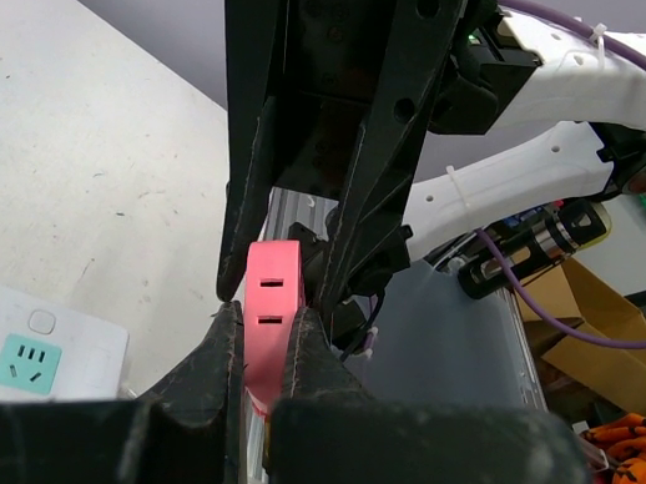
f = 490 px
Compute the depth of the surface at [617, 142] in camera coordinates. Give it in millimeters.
437
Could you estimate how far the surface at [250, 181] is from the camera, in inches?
6.8
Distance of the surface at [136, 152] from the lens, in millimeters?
506
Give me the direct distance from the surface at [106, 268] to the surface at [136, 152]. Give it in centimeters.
15.5
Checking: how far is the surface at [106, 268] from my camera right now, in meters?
0.403
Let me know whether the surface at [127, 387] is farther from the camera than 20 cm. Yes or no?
Yes
